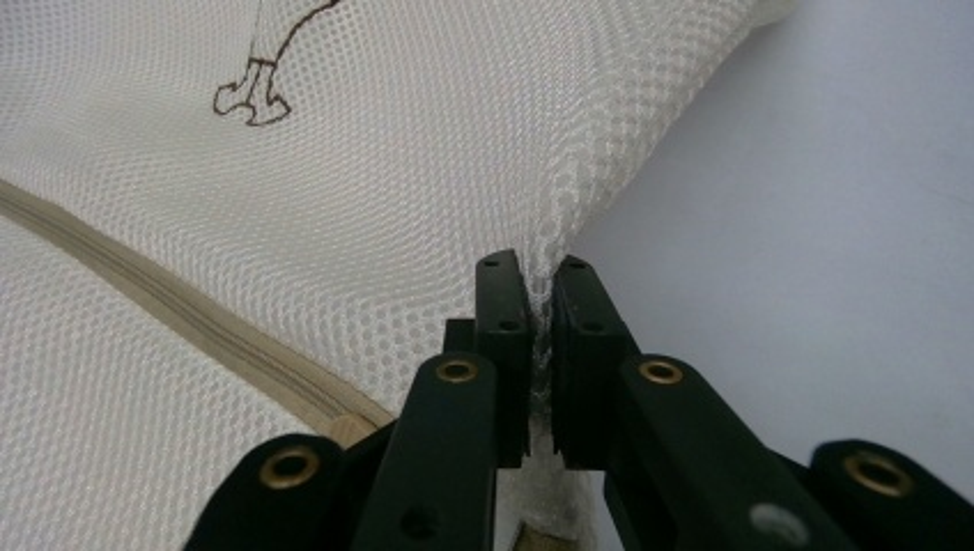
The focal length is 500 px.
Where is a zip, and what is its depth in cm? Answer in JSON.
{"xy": [173, 311], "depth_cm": 17.3}
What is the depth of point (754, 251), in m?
0.17
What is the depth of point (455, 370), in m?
0.07
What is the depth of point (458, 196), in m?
0.18
